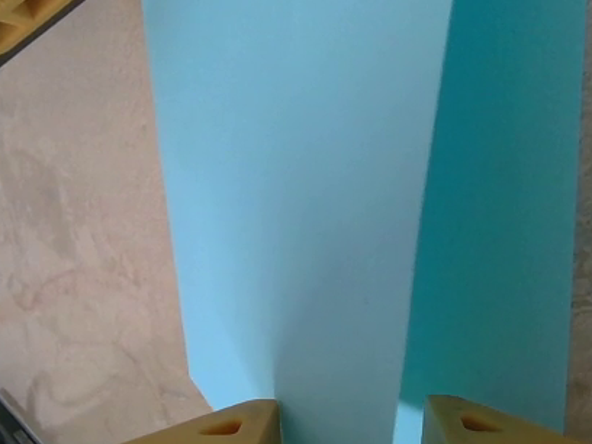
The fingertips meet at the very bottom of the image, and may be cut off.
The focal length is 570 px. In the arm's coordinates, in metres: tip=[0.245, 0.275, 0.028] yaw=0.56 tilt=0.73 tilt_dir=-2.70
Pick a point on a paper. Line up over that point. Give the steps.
Paper: at (299, 3)
Where the gripper would land: (353, 423)
Offset right in the picture ≈ -0.015 m
Offset up in the picture ≈ 0.064 m
Picture right, in the arm's axes = (cos(yaw), sin(yaw)) = (cos(0.56), sin(0.56)) = (0.847, 0.531)
Picture up, in the arm's axes = (-sin(yaw), cos(yaw)) = (-0.531, 0.847)
Move = offset right × picture right + offset up × picture up = -0.015 × (0.847, 0.531) + 0.064 × (-0.531, 0.847) = (-0.047, 0.046) m
Target = tip + move = (0.245, 0.275) + (-0.047, 0.046) = (0.198, 0.321) m
Distance to move = √((-0.047)² + 0.046²) = 0.066 m
Lined up before moving (within 0.02 m)? 0.066 ≥ 0.02, so no
